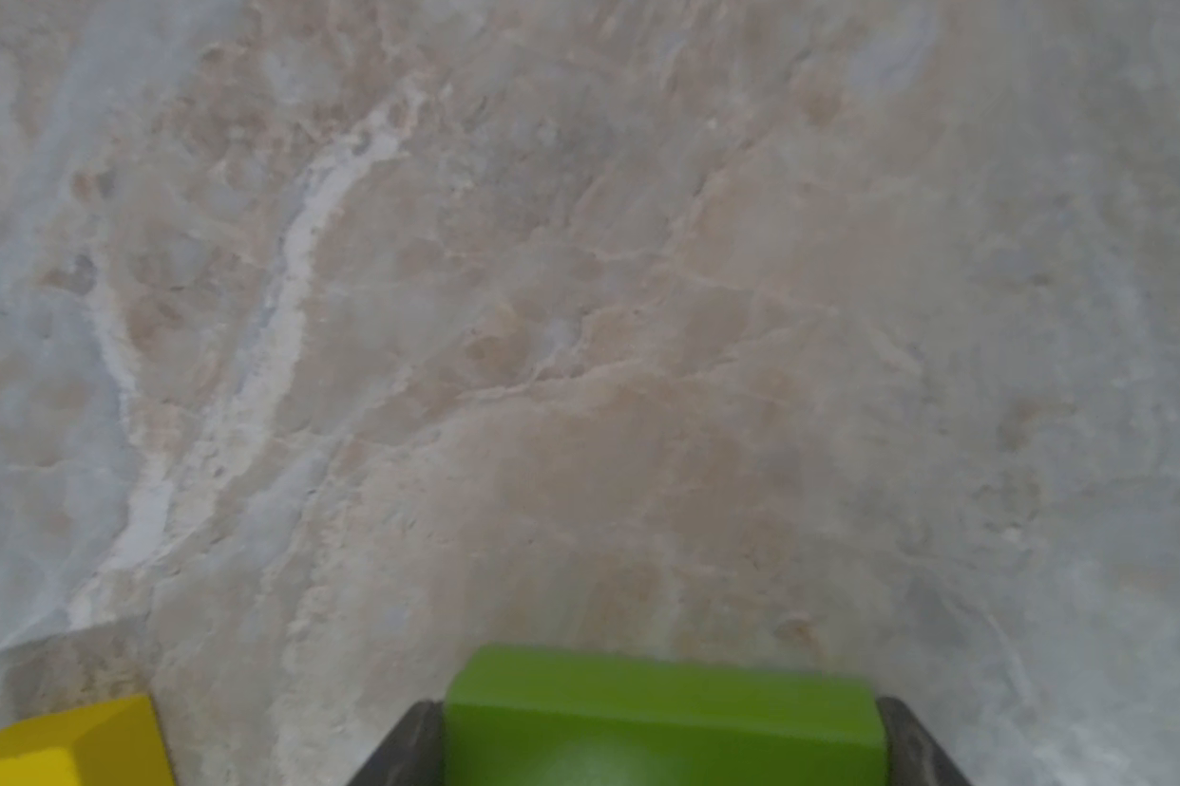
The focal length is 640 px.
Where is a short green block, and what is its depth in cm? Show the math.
Pixel: (636, 776)
Edges: (446, 772), (885, 772)
Span in pixels = 885 - 446 = 439 px
Real span ≈ 5.7 cm
Distance from the camera = focal length · real span / span in pixels = 640 · 5.7 / 439 = 8.3 cm
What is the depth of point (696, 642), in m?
0.100
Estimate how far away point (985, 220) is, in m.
0.091
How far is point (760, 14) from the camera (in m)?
0.092
